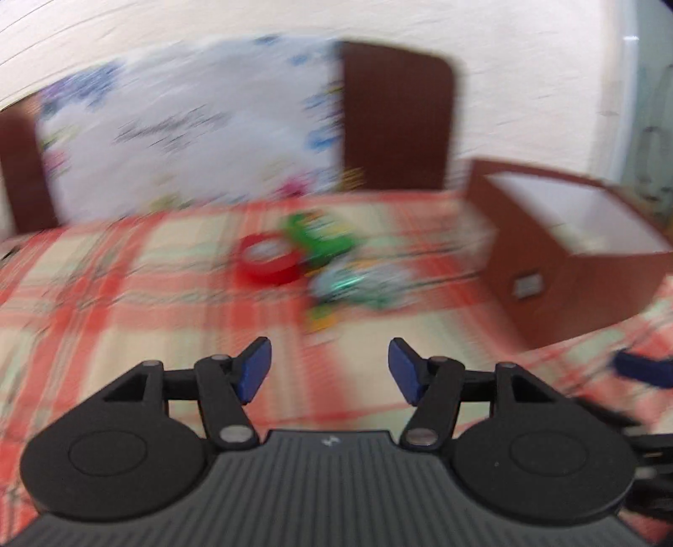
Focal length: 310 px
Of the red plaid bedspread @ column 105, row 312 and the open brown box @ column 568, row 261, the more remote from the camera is the red plaid bedspread.
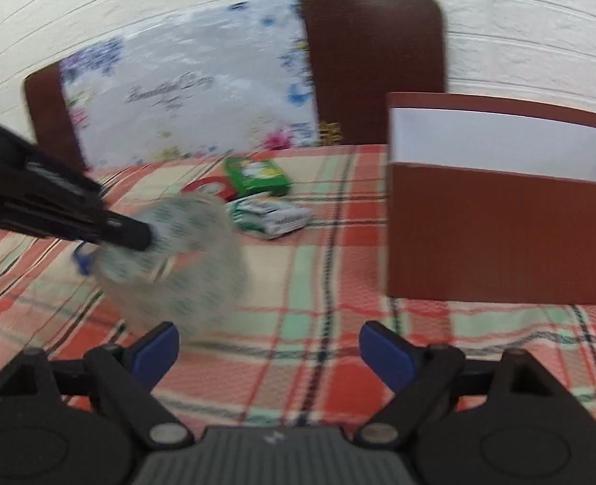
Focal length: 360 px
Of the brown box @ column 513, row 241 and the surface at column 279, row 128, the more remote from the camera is the surface at column 279, row 128.
